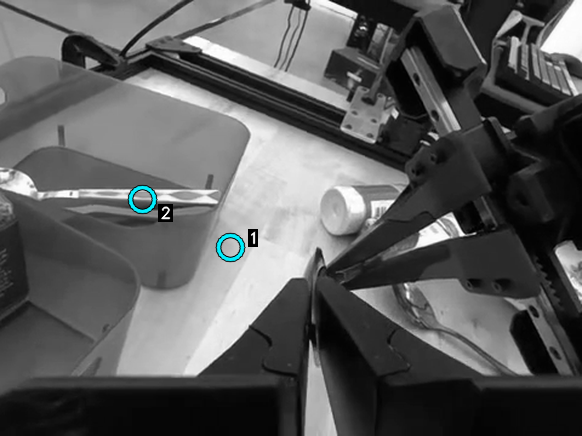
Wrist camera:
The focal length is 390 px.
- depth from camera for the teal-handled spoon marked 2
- 315 mm.
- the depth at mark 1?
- 333 mm.
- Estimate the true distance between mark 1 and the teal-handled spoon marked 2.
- 83 mm.
